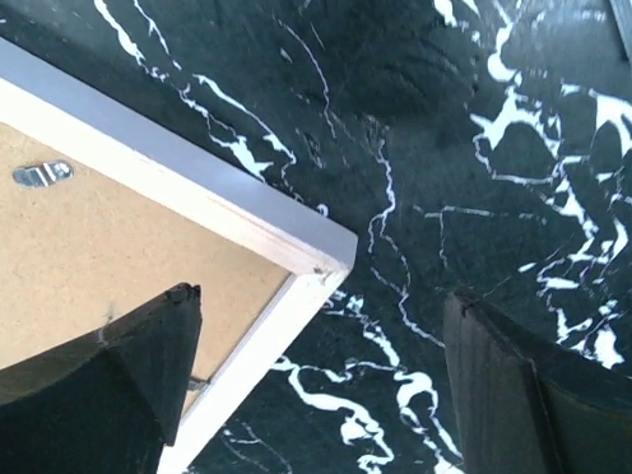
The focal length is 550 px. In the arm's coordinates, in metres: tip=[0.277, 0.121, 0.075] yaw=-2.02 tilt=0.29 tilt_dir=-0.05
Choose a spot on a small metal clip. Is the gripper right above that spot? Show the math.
Small metal clip: at (37, 176)
Going straight down, the gripper lands at: (343, 181)
Gap right in the image: about -0.108 m
Gap up in the image: about 0.005 m
Image right, in the arm's axes = (cos(yaw), sin(yaw)) = (cos(-2.02), sin(-2.02)) = (-0.434, -0.901)
Image up, in the arm's axes = (-sin(yaw), cos(yaw)) = (0.901, -0.434)
Move = gap right * image right + gap up * image up = -0.108 * (-0.434, -0.901) + 0.005 * (0.901, -0.434) = (0.051, 0.095) m
Goal = tip + move = (0.277, 0.121) + (0.051, 0.095) = (0.328, 0.216) m
Distance to move = sqrt(0.051^2 + 0.095^2) = 0.108 m
Lined up (within 0.02 m)? 0.108 >= 0.02, so no
